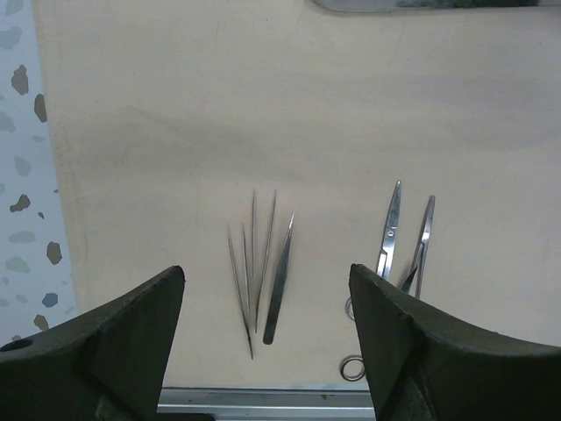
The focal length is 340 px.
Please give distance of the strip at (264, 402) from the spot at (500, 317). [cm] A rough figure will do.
That's roughly 25 centimeters.
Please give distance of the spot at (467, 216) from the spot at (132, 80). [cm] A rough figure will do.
That's roughly 30 centimeters.
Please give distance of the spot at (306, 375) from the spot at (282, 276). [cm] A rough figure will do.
That's roughly 11 centimeters.
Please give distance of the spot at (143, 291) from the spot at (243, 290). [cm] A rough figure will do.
That's roughly 21 centimeters.
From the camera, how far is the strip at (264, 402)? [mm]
It's roughly 344 millimeters from the lens.
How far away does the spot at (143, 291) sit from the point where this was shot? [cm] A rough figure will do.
About 11 centimeters from the camera.
